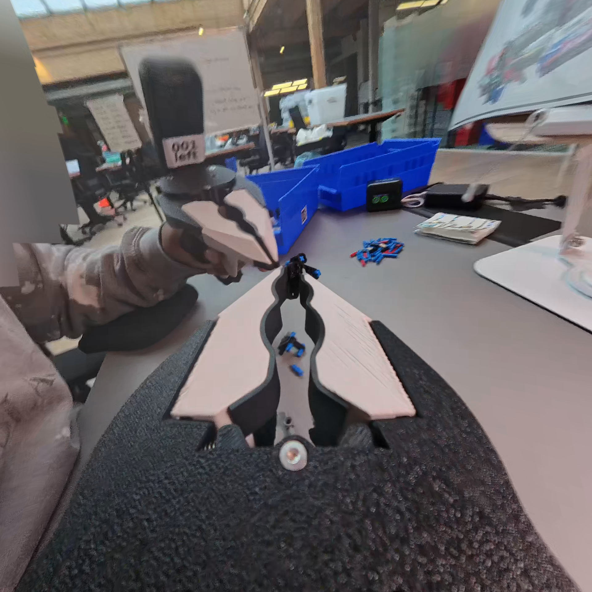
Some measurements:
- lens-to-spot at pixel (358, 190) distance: 58.8 cm
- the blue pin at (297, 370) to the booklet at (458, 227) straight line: 36.2 cm
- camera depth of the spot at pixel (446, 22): 368.5 cm
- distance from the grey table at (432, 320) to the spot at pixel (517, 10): 33.5 cm
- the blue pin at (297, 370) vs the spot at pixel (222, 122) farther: The spot at pixel (222, 122)
